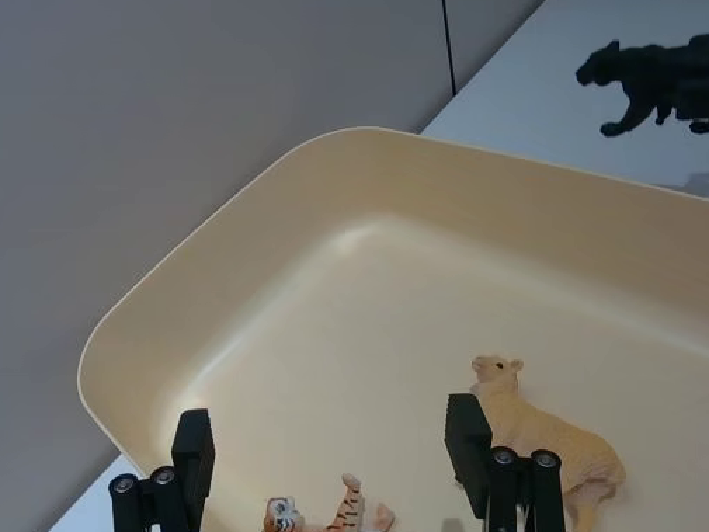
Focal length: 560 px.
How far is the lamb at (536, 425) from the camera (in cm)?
25.2
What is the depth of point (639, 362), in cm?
29.1
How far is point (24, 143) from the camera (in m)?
0.247
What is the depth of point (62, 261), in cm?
28.1
